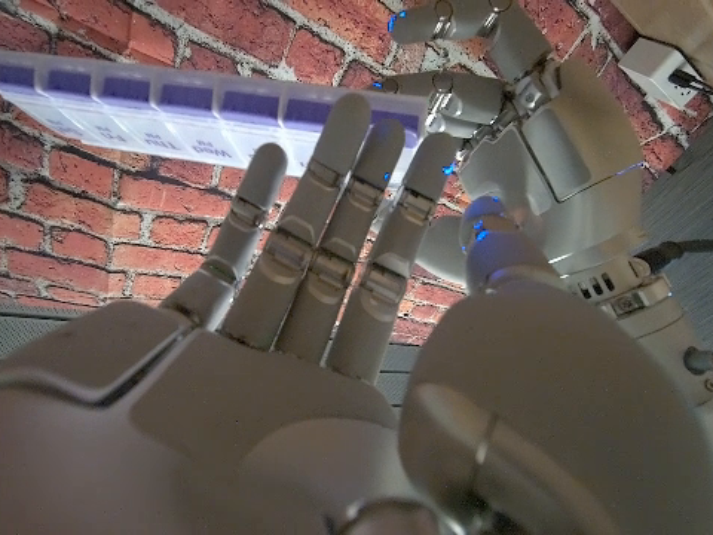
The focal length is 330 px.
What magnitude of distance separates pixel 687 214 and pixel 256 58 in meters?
1.77

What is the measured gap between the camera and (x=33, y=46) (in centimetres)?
38.7

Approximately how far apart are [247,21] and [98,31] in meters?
0.19

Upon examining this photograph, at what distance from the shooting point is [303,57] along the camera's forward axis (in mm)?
486

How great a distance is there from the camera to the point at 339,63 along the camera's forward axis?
1.673ft

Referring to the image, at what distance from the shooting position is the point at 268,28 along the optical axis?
17.59 inches

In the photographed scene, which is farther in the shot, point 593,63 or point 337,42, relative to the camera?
point 593,63

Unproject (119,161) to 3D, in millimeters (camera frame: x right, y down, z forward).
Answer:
(-365, -151, 471)

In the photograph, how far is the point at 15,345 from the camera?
107.2cm

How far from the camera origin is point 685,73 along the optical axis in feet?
2.07

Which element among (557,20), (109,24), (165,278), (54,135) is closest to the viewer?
(109,24)

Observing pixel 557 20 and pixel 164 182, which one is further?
pixel 557 20

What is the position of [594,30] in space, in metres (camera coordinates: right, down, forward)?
(0.387, -0.361, 0.613)

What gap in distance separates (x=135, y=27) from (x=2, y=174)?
0.998 ft

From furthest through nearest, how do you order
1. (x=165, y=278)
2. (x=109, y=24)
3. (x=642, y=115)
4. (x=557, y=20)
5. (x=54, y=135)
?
(x=642, y=115) → (x=165, y=278) → (x=557, y=20) → (x=54, y=135) → (x=109, y=24)

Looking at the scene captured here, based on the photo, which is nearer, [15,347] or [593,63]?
[593,63]

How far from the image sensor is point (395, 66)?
0.54 m

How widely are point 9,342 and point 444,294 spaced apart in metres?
1.55

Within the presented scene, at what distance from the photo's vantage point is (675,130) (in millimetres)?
804

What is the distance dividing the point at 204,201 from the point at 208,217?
0.04 m

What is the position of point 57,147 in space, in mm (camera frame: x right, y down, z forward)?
(-446, -165, 445)

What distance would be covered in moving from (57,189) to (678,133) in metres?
1.21

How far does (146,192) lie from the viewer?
1.679ft
